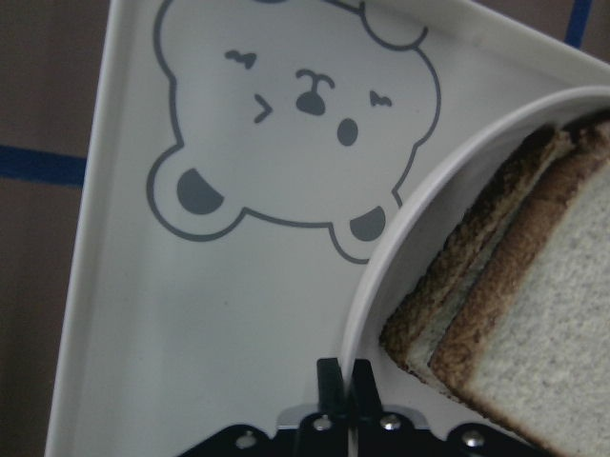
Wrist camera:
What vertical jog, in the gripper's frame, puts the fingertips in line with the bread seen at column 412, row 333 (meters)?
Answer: 0.014 up
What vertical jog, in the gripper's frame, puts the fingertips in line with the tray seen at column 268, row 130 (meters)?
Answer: 0.094 up
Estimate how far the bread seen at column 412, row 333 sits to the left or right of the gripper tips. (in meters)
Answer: 0.029 to the right
